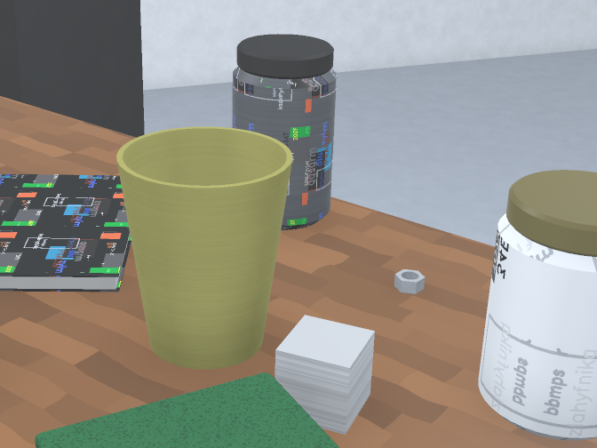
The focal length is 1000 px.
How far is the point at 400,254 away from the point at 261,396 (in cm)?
23.3

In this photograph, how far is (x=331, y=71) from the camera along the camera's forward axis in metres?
0.675

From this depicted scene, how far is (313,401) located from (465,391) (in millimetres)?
88

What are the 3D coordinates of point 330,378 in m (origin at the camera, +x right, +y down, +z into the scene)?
(0.015, 0.073, 0.472)

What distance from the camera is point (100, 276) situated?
1.966 feet

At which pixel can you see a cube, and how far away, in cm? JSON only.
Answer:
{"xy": [327, 370], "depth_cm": 47.1}

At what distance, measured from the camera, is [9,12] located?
1673mm

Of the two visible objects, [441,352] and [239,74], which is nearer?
[441,352]

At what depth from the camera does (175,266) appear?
497mm

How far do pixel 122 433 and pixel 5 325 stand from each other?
16.7 centimetres

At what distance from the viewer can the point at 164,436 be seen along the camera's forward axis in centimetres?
42.6

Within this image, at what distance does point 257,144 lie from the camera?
21.45 inches

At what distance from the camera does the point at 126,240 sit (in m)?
0.645

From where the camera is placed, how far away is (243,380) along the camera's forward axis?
467 millimetres

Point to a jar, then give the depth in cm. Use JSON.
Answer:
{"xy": [291, 113], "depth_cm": 65.4}

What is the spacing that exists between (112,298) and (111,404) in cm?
11.1

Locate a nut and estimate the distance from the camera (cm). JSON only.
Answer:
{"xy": [409, 281], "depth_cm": 61.1}

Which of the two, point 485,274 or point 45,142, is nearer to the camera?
point 485,274

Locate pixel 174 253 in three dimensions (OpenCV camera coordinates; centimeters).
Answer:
(-6.1, 1.5, 49.3)
